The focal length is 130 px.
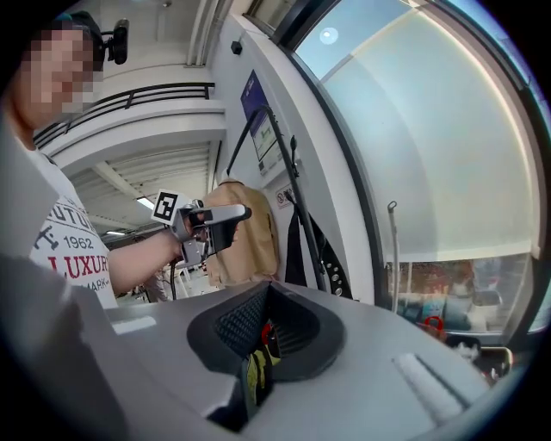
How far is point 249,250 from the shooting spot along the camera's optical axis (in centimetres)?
92.7

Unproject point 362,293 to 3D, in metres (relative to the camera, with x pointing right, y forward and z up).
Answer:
(0.471, 0.550, -0.398)

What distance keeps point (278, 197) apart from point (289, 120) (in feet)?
1.564

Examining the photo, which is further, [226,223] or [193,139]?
[193,139]

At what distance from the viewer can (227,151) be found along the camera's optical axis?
1.601m

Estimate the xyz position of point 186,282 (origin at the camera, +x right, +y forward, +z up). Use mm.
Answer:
(-3043, 3739, -2223)

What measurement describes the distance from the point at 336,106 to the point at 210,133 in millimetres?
1569

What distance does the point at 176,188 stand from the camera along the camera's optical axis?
309.5 centimetres

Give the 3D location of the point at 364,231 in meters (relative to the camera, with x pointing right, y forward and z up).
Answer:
(0.487, 0.612, -0.070)

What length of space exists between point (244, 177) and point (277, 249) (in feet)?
2.514

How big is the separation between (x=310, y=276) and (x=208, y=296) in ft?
2.672

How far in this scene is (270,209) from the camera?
993 millimetres

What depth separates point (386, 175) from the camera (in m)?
0.549

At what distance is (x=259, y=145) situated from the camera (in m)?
0.838

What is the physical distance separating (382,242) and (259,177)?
936mm

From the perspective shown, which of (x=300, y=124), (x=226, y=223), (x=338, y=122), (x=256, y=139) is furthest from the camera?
(x=256, y=139)

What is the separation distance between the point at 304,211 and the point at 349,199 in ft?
1.172

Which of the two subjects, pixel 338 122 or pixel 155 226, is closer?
pixel 338 122

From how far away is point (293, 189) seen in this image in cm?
36.9

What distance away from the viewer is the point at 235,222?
10.72 inches

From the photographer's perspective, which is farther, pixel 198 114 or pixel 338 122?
pixel 198 114

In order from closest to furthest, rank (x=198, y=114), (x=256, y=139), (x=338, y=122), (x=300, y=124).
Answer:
(x=300, y=124)
(x=338, y=122)
(x=256, y=139)
(x=198, y=114)

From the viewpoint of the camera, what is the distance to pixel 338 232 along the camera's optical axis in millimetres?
501
